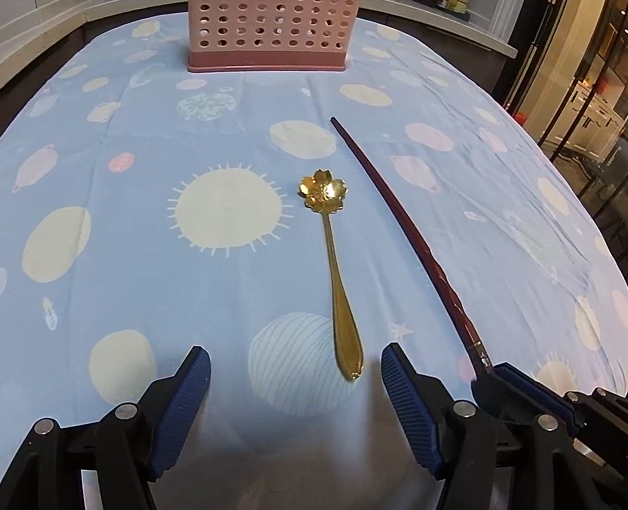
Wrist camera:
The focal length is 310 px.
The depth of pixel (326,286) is 15 centimeters.
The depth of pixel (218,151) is 19 centimeters.
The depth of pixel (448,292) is 16 centimeters.
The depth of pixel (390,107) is 28 centimeters.
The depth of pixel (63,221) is 14 centimeters.
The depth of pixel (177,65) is 28 centimeters.
